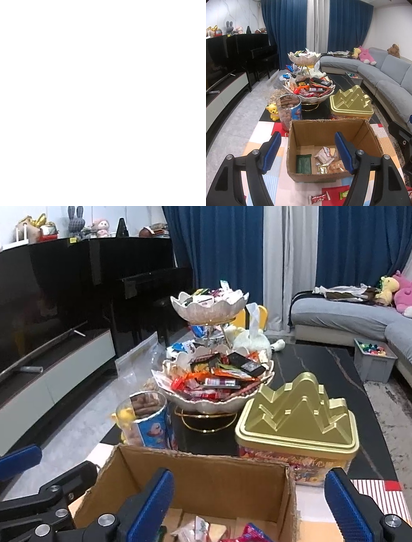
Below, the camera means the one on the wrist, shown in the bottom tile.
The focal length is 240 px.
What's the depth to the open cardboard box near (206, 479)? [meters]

0.295 meters.

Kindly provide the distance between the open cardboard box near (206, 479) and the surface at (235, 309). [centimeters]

39.5 centimeters.

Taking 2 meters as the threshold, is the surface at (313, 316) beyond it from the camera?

No.

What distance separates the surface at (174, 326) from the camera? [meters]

2.261 meters.

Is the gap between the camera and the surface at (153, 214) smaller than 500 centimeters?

Yes.

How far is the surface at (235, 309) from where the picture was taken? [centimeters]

56.0 centimeters.

